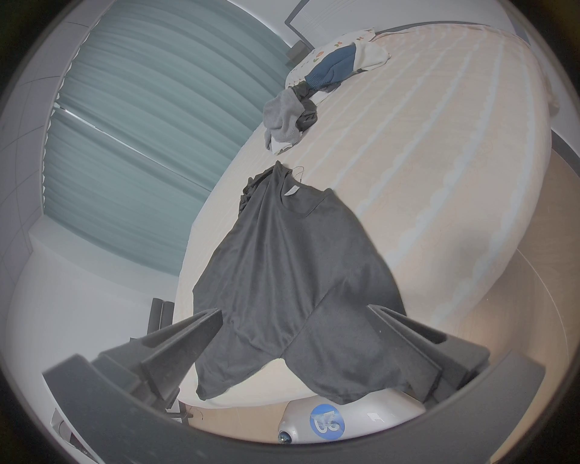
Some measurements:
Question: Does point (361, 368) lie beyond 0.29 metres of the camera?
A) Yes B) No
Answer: B

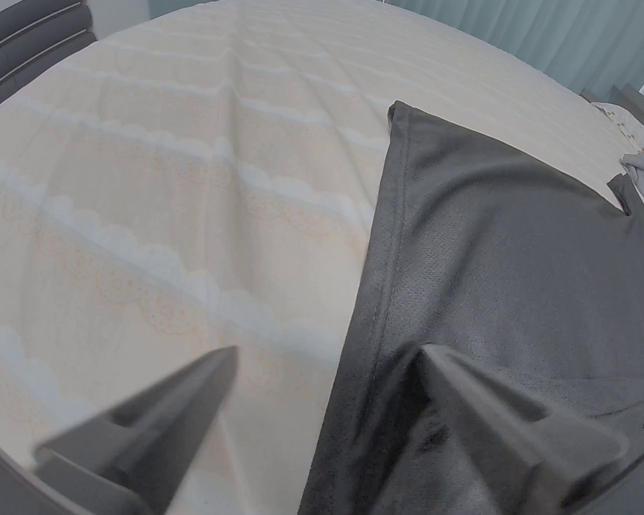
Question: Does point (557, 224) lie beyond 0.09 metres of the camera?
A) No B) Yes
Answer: B

